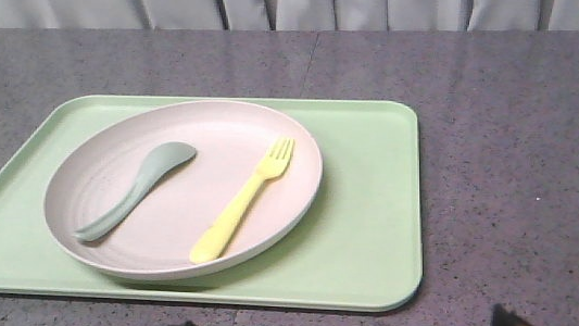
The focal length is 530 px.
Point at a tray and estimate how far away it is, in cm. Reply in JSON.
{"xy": [350, 258], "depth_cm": 40.5}
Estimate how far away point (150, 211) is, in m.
0.449
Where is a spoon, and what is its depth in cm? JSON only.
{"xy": [166, 155], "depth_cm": 48.3}
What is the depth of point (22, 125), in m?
0.573
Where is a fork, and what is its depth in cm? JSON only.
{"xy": [210, 247], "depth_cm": 41.0}
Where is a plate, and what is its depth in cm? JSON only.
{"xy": [231, 134], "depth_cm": 52.2}
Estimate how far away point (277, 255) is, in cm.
41.0
